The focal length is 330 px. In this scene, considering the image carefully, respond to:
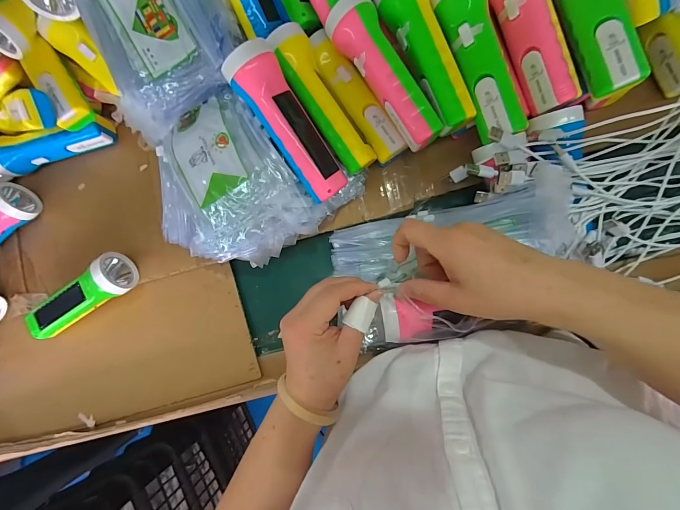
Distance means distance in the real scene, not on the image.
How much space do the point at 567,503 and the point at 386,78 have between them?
1.161 ft

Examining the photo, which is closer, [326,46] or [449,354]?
[449,354]

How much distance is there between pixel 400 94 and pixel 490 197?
0.463 feet

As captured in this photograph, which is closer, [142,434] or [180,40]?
[180,40]

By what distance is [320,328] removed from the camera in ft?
0.898

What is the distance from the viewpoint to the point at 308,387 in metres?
0.286

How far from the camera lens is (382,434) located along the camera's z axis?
0.265m

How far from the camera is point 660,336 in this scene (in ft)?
0.782

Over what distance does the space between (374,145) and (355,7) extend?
129 millimetres

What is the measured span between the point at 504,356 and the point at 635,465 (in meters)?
0.142

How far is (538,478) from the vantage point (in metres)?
0.184

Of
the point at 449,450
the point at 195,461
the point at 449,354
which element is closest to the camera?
the point at 449,450

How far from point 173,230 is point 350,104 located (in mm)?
267

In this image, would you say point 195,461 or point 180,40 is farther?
point 195,461

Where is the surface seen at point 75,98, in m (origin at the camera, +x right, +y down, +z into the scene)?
(-0.327, -0.192, 0.408)

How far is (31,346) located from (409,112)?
1.963 feet

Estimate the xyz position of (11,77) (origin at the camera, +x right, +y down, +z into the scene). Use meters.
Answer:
(-0.396, -0.213, 0.396)

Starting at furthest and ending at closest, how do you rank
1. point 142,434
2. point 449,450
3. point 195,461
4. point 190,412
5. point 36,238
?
1. point 142,434
2. point 195,461
3. point 36,238
4. point 190,412
5. point 449,450

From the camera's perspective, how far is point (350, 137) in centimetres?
35.6

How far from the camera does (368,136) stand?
1.248ft

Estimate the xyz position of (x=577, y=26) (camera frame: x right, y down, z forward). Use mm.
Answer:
(224, -216, 326)

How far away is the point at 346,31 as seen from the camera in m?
0.341

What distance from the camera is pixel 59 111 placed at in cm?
40.1
